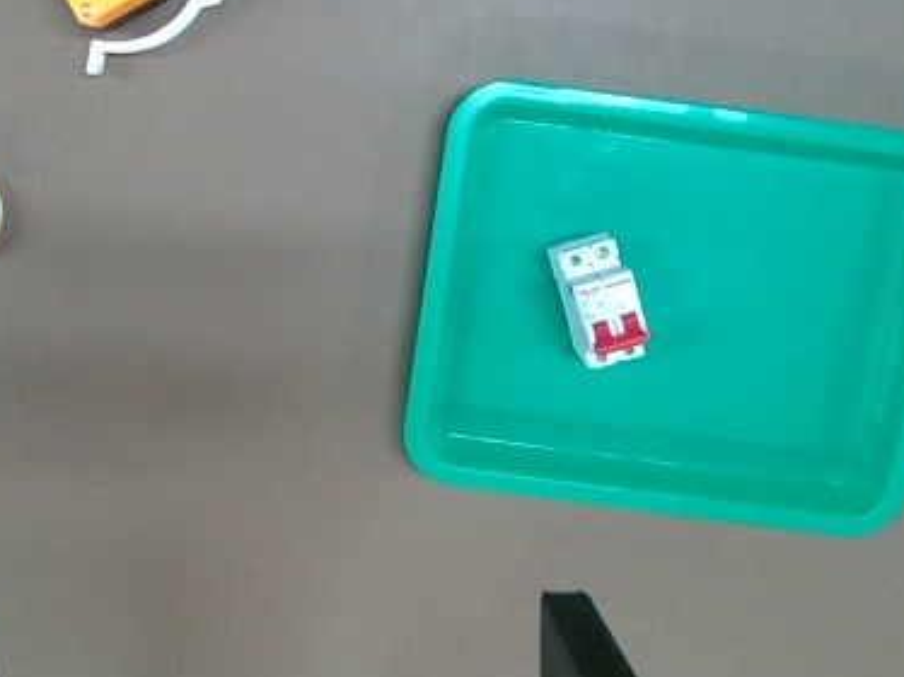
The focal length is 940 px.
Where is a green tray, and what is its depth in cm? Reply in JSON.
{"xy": [465, 412], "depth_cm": 63.7}
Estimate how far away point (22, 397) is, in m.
0.651
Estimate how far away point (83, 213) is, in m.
0.625
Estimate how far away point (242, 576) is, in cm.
66.9
